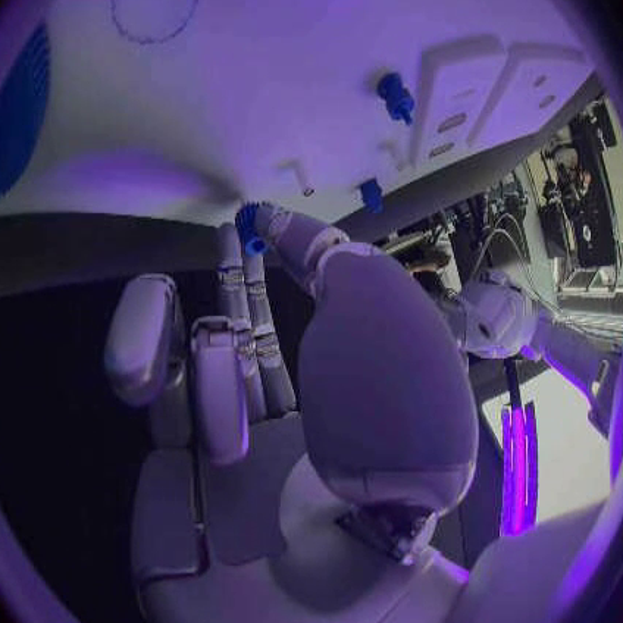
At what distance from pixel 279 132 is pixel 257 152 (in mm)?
15

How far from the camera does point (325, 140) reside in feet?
0.330

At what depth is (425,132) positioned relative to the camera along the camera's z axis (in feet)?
0.343

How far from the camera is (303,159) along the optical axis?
0.111 meters

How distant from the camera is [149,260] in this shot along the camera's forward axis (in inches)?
5.58

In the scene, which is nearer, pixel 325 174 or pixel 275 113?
pixel 275 113

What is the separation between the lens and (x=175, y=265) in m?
0.178

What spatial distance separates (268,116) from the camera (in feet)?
0.233

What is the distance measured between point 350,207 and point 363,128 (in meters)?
0.127

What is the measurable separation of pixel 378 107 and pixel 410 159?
0.089 m

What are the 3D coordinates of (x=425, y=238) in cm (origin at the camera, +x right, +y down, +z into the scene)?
(88.4, -43.8, 134.7)

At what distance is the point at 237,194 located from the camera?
0.116 metres

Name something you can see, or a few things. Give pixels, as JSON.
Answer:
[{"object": "small blue plastic peg", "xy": [250, 228]}]

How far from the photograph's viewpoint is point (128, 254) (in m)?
0.114

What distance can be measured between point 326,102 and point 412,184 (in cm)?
19.3

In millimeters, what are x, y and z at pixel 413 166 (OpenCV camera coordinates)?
(105, -116, 165)

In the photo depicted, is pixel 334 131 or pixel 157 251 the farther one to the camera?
pixel 157 251

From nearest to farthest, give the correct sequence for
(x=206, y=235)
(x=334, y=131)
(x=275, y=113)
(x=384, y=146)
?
(x=275, y=113) → (x=334, y=131) → (x=384, y=146) → (x=206, y=235)
